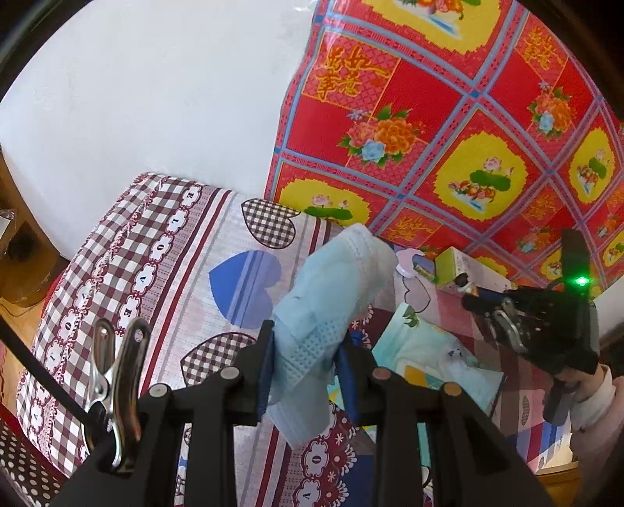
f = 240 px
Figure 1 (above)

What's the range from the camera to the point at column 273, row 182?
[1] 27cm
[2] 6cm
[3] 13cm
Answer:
1
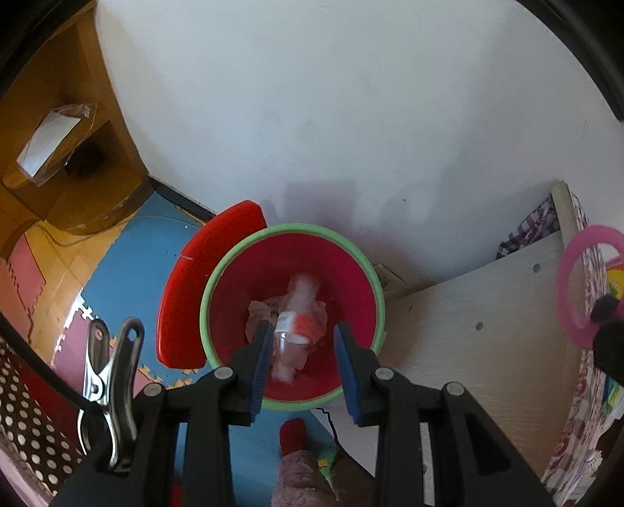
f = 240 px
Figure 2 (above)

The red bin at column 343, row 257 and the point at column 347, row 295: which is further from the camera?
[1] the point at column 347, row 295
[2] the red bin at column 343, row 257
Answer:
1
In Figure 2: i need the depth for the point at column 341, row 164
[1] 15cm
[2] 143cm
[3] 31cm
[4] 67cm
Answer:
3
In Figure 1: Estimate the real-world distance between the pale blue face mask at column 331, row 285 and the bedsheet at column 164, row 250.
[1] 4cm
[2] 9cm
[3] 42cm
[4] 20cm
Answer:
4
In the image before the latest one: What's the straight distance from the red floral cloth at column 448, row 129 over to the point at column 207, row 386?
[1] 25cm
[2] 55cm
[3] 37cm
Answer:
1
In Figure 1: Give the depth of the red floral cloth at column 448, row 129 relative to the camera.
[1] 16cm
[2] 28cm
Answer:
1
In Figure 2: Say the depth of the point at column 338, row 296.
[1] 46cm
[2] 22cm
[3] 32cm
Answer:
1
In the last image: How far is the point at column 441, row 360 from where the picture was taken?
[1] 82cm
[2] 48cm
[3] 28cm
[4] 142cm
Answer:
3
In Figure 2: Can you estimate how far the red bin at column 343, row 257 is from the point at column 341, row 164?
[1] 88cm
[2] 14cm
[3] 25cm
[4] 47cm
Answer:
2
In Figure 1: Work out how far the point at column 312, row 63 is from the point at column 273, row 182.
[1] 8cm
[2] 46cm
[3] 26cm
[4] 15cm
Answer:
4
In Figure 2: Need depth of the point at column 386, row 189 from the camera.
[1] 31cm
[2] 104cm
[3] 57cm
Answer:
1
